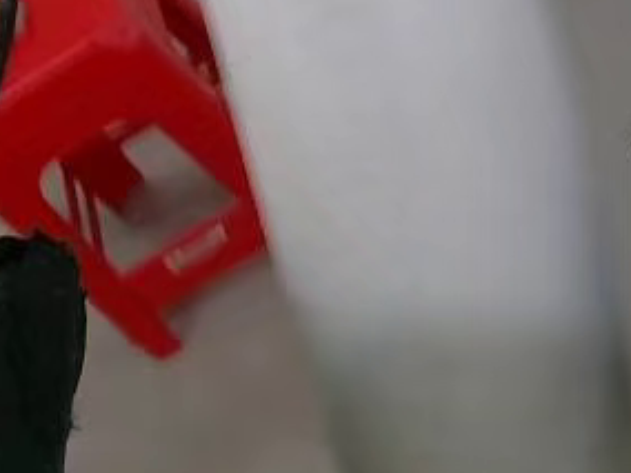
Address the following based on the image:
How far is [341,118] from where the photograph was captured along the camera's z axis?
3.11 inches

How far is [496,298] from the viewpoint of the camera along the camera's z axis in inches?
3.28

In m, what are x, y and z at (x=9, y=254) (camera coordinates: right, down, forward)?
(-0.031, 0.002, 0.092)

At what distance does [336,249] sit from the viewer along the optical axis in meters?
0.085

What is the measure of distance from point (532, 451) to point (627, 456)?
1.2 centimetres

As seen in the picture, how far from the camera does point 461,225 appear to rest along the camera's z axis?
0.079 m

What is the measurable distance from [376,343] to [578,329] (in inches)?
0.76

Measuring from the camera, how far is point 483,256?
0.266 feet

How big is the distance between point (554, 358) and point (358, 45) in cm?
3.5

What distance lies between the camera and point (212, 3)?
8.5cm

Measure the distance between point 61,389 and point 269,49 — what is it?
0.040 m

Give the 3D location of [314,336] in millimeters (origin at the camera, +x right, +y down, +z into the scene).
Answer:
(0, 10, 93)

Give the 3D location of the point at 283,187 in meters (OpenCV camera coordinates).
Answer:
(-0.003, -0.005, 0.086)

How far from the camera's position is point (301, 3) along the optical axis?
0.080 metres

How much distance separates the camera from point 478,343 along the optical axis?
86 mm

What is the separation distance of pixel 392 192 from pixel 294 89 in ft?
0.045

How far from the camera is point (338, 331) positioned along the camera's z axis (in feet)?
0.292

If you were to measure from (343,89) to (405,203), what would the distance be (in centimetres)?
1.1
